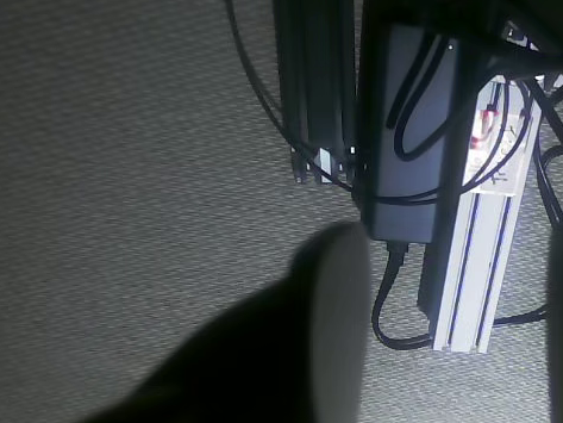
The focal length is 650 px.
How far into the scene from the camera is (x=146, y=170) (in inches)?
27.38

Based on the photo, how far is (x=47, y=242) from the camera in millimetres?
746

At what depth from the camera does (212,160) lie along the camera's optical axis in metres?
0.68

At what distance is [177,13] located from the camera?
0.63 metres

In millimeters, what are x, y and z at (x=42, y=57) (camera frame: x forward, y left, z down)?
(670, 196, -129)

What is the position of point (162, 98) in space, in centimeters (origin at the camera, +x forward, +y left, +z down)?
(66.4, 10.0, -10.0)

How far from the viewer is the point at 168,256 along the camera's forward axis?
0.73 metres

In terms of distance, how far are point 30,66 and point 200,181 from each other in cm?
16.6

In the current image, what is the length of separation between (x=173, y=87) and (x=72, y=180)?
0.14 metres

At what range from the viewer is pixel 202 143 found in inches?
26.58

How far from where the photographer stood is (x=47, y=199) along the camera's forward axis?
0.73m

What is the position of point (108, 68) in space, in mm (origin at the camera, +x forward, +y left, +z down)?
(662, 142, -123)

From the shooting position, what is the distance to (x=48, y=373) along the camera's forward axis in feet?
2.68

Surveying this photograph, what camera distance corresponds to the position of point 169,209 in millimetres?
708
